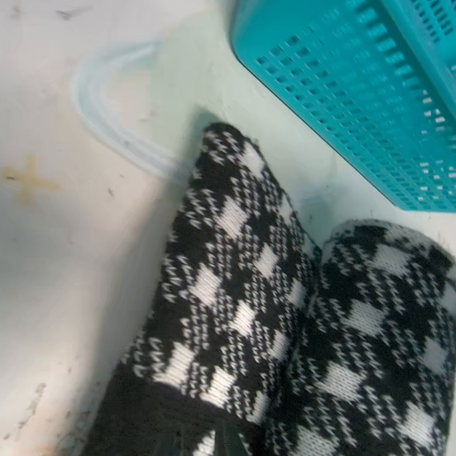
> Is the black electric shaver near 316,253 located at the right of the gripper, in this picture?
I can't see the black electric shaver here.
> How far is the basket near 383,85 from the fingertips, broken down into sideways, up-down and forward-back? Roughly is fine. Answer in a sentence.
Go 5 inches to the right, 4 inches up and 6 inches forward.
